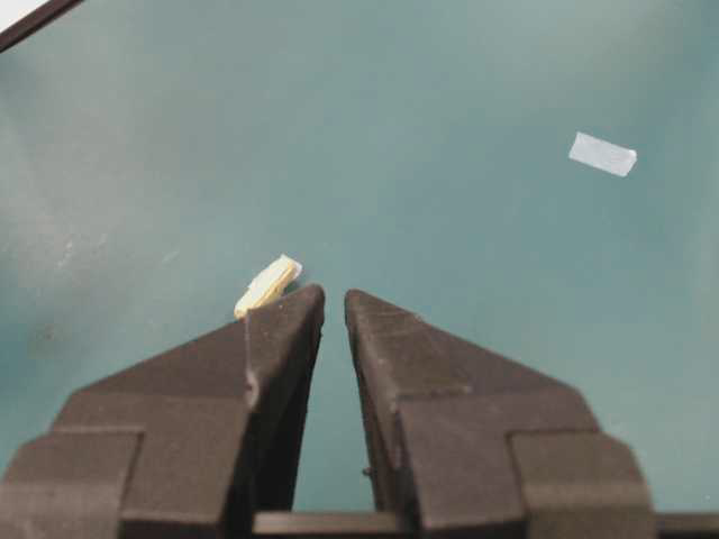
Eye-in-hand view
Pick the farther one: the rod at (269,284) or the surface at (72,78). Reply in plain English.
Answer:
The surface at (72,78) is farther.
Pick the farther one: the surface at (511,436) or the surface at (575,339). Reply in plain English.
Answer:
The surface at (575,339) is farther.
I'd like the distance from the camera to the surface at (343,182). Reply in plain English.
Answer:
Depth: 26.3 cm.
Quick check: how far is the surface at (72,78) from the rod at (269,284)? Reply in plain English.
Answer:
approx 11.8 cm
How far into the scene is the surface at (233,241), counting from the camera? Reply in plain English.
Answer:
I'd estimate 23.8 cm.
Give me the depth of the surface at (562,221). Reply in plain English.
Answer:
It's roughly 27.2 cm from the lens.
